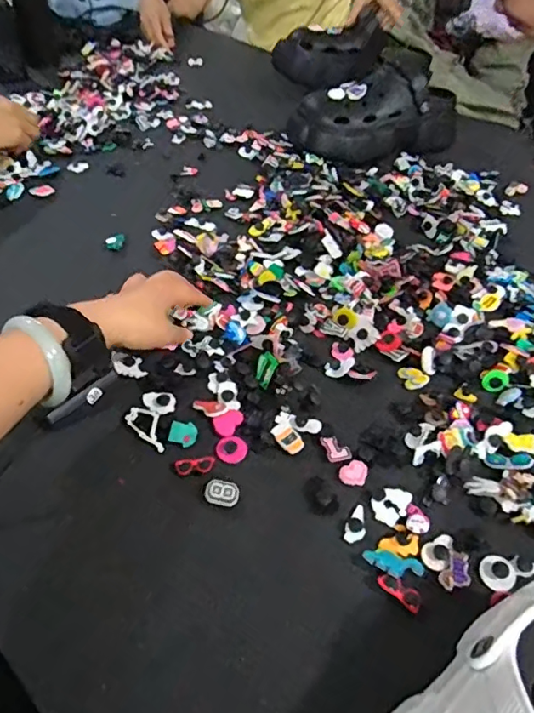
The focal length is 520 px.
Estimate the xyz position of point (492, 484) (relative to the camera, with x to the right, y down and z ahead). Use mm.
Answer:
(184, 105, 426)

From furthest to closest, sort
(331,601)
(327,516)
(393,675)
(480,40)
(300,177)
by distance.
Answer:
(480,40)
(300,177)
(327,516)
(331,601)
(393,675)

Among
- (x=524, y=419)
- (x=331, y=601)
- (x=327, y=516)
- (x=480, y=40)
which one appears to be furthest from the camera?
(x=480, y=40)

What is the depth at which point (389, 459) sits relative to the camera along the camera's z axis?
44.4 centimetres

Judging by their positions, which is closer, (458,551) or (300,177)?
(458,551)

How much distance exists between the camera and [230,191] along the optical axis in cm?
72.9

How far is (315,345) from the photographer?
537 mm

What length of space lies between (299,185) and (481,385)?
14.19 inches

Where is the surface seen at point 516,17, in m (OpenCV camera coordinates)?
(0.428, -0.581, 0.893)

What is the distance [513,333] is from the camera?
1.830ft

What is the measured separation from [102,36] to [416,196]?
82.5cm

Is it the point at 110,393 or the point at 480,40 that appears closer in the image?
the point at 110,393

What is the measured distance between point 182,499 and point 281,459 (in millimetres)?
88

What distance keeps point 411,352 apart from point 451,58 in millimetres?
2323

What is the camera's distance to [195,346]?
0.52 metres

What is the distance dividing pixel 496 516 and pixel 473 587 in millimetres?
66

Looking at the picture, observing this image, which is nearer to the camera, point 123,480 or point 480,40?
point 123,480

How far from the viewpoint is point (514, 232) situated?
0.70 metres

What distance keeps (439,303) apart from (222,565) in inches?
14.22

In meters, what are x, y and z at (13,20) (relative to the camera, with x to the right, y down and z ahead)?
(-0.464, -0.613, 0.952)

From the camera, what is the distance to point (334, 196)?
69.8cm

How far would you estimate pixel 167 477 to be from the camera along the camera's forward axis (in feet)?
1.39

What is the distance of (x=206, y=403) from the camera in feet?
1.55
